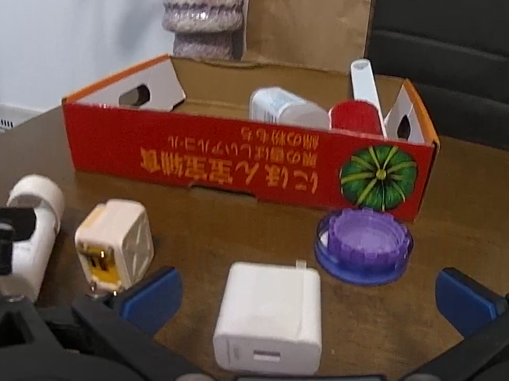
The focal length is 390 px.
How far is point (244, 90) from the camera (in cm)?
50.8
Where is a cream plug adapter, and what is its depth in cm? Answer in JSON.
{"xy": [115, 245], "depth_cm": 19.0}
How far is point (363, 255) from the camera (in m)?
0.23
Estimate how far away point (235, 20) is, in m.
0.58
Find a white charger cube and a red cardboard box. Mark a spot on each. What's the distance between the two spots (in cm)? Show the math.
White charger cube: at (269, 318), depth ≈ 17.3 cm
Red cardboard box: at (252, 166), depth ≈ 30.2 cm
Gap in the image plane ≈ 7.9 cm
Depth gap = 30.2 − 17.3 = 12.9 cm
Distance = √(gap in the image plane² + depth gap²) = √(7.9² + 12.9²) = 15.1 cm
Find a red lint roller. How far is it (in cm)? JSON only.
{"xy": [359, 115], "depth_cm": 37.1}
